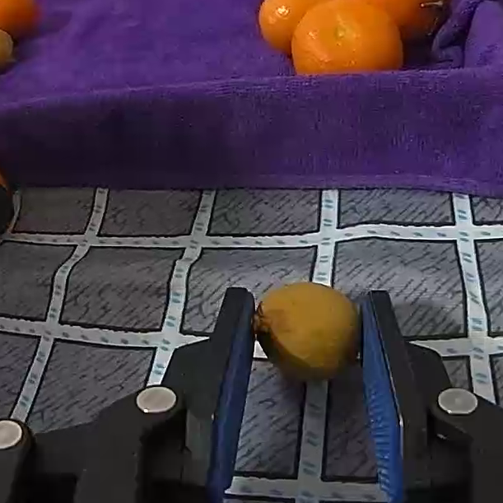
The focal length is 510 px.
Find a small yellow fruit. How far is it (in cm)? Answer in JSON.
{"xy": [308, 328], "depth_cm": 10.9}
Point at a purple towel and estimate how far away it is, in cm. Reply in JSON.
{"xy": [162, 104], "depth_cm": 15.6}
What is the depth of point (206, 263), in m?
0.152
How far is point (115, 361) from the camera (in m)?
0.131
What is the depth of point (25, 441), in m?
0.062
